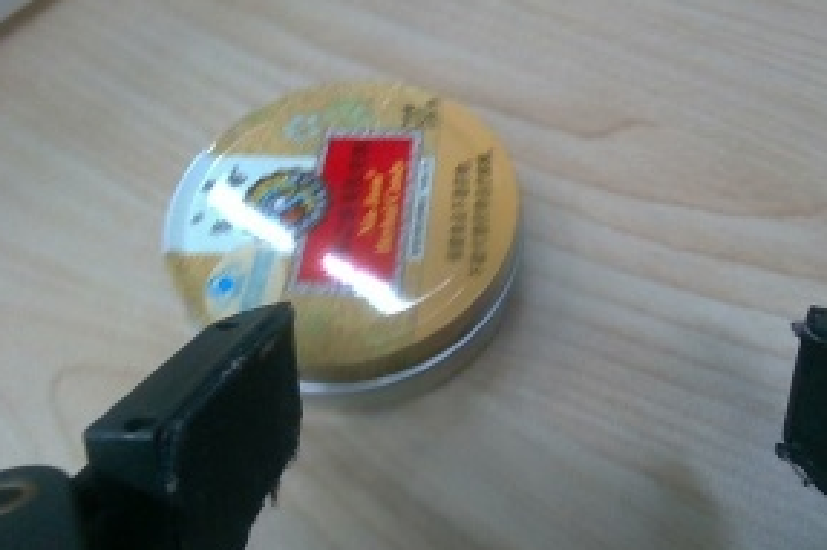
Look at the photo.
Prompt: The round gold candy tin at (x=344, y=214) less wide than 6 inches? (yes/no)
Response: yes

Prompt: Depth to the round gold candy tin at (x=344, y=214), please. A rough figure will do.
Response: The round gold candy tin at (x=344, y=214) sits about 12 centimetres away.

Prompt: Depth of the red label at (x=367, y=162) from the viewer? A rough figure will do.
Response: Its depth is about 13 centimetres.

